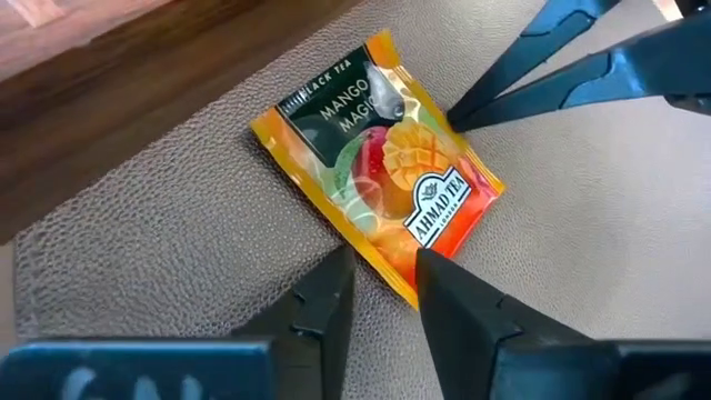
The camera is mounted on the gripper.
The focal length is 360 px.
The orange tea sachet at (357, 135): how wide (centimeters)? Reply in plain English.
The orange tea sachet at (357, 135) is roughly 7.6 cm across.
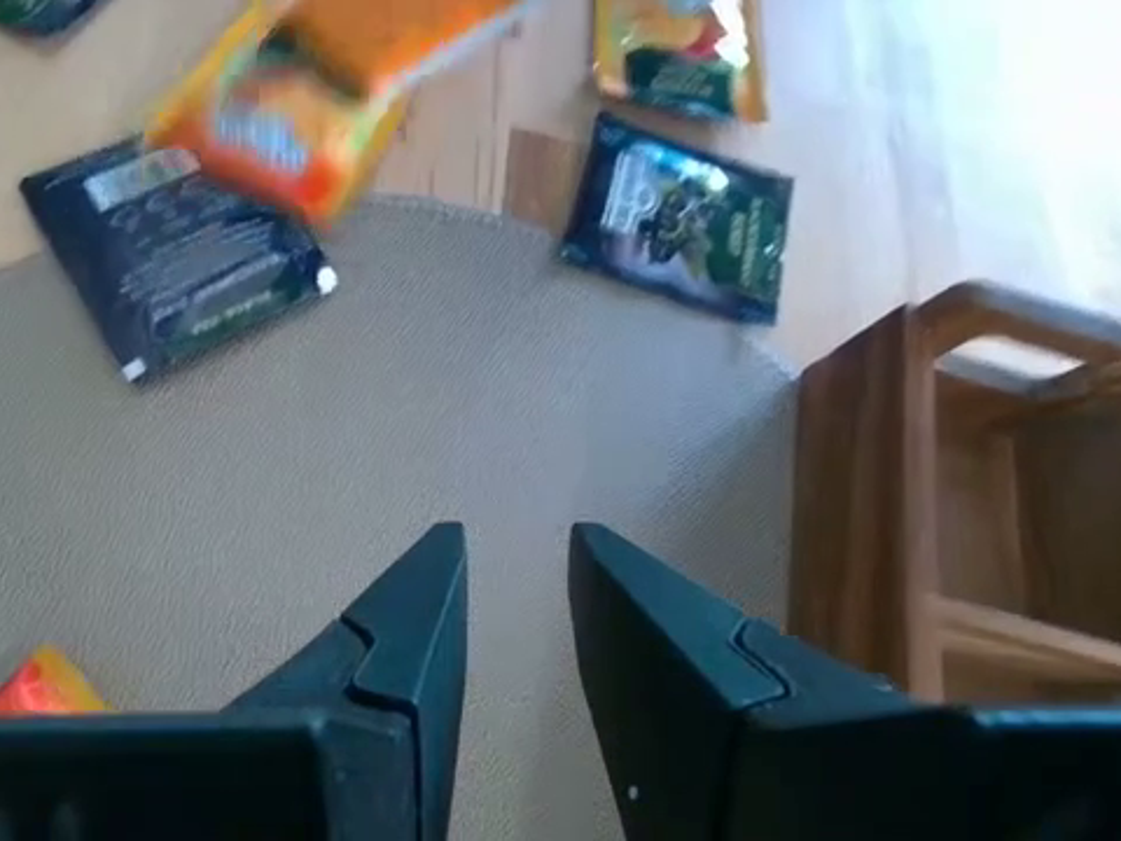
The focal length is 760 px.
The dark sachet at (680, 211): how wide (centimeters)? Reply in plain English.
The dark sachet at (680, 211) is roughly 7.5 cm across.
